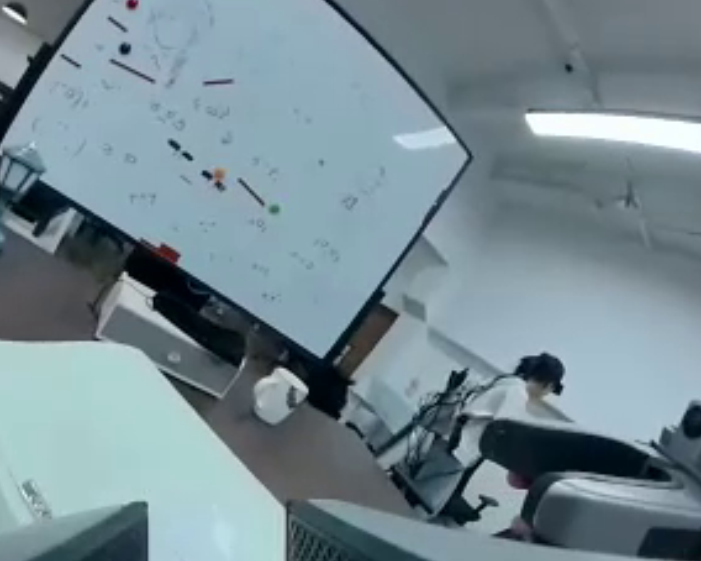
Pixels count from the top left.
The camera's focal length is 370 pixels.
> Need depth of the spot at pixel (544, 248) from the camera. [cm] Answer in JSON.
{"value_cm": 385.6}
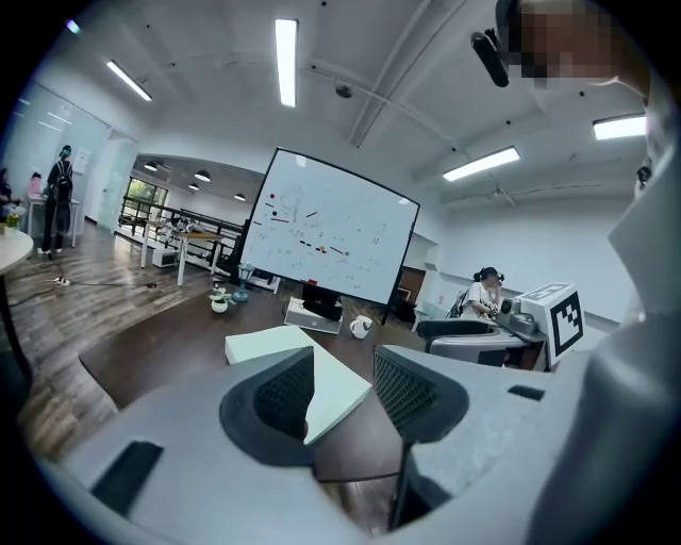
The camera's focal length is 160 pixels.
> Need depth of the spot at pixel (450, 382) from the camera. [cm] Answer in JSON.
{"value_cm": 4.6}
